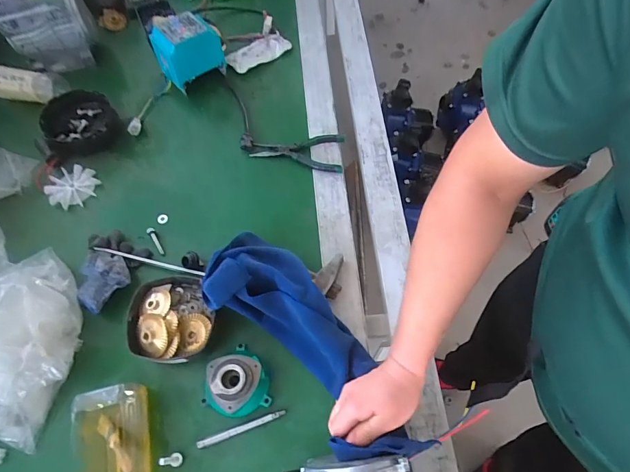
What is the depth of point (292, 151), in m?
0.783
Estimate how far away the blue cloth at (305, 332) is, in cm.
57.3
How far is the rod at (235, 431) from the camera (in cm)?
57.8
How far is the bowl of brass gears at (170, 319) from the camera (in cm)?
62.7
